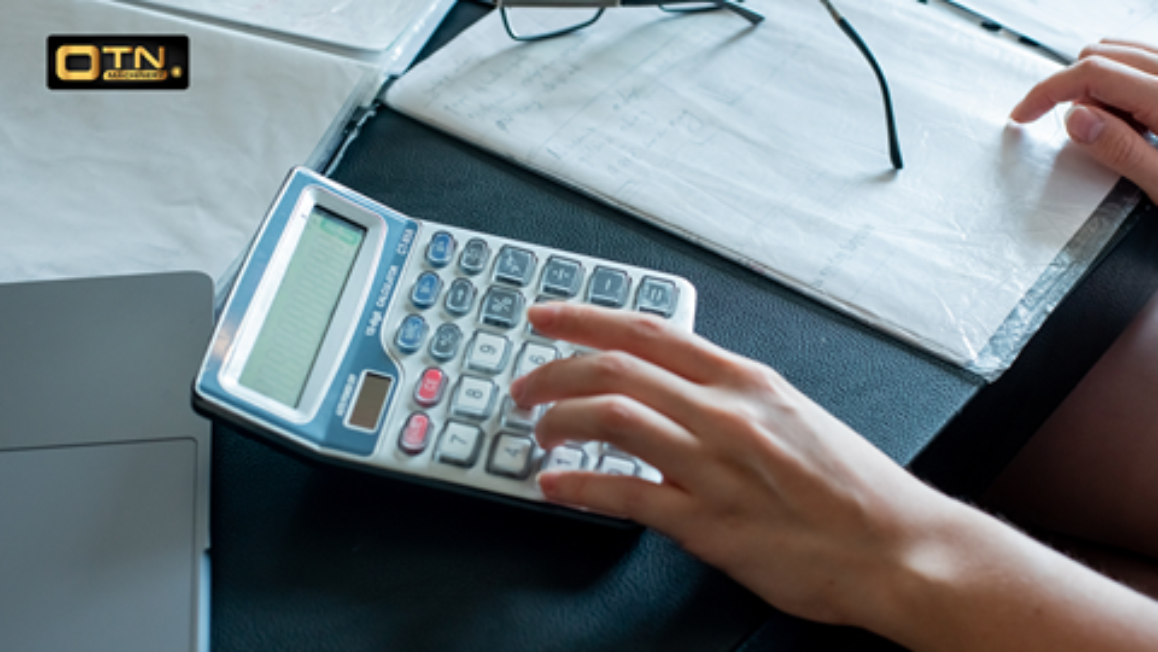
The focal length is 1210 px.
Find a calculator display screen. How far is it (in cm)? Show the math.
Pixel: (302, 307)
Edge pixels: (266, 394), (341, 218)
Size in pixels = √((341 - 266)² + (394 - 218)²) = 191 px
Real size ≈ 6.4 cm
Distance = focal length × real size / size in pixels = 1210 × 6.4 / 191 = 40.5 cm
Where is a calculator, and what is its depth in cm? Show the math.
Pixel: (406, 341)
Edge pixels: (223, 317), (691, 327)
Size in pixels = √((691 - 223)² + (327 - 317)²) = 468 px
Real size ≈ 15.7 cm
Distance = focal length × real size / size in pixels = 1210 × 15.7 / 468 = 40.6 cm
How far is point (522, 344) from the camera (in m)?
0.41
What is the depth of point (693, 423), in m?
0.38
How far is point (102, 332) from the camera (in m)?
0.42
